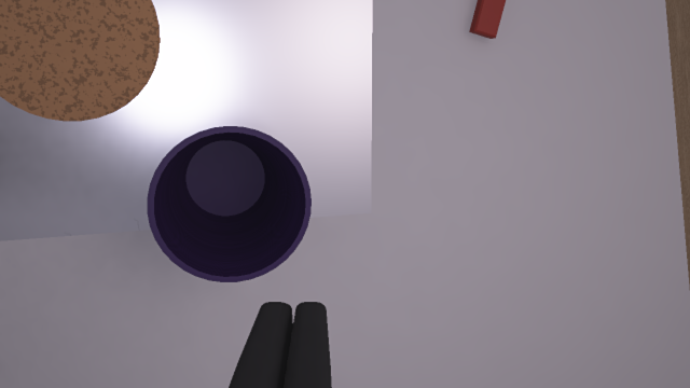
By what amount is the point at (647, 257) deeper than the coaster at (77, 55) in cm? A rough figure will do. Just about 15 cm.
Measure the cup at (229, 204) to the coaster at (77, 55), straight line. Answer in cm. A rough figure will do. Just about 12 cm.
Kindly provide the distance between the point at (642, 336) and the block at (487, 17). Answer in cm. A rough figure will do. 32 cm
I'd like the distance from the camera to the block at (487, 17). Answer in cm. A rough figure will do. Looks like 34 cm.
